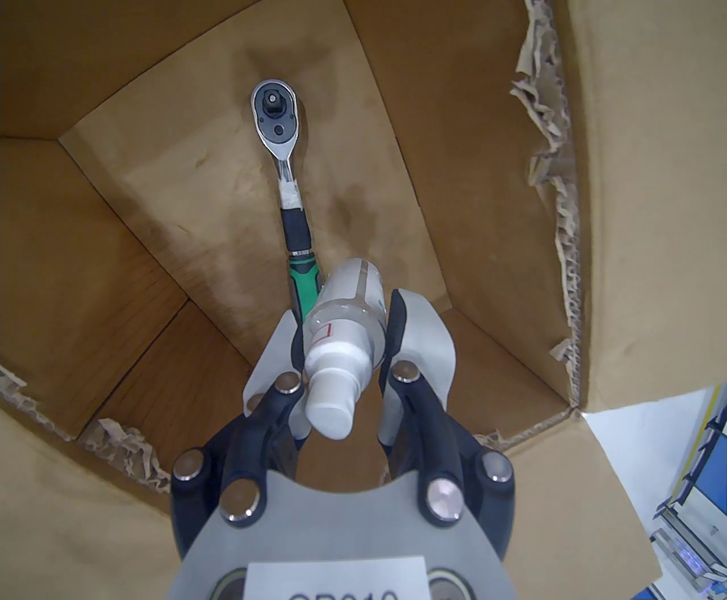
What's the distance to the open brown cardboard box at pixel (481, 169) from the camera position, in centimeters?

Roughly 13.2 cm

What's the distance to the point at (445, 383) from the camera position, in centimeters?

Roughly 9.7 cm

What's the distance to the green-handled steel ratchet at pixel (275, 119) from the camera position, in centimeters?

Roughly 18.1 cm

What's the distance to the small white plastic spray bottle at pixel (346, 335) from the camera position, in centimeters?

Roughly 9.7 cm

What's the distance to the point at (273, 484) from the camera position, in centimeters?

Roughly 6.1 cm

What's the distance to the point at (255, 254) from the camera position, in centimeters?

Roughly 23.5 cm

